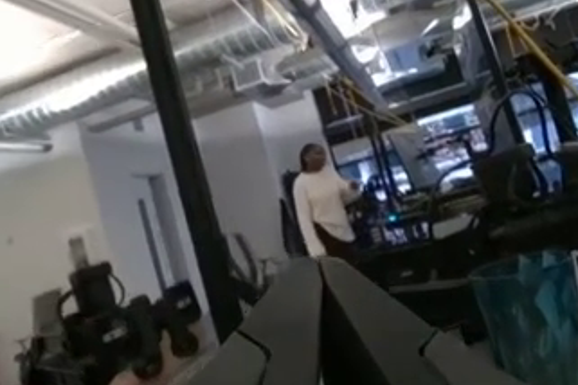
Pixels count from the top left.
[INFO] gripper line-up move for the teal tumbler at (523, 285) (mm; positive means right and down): [201, 197]
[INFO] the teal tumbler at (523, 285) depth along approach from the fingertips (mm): 331
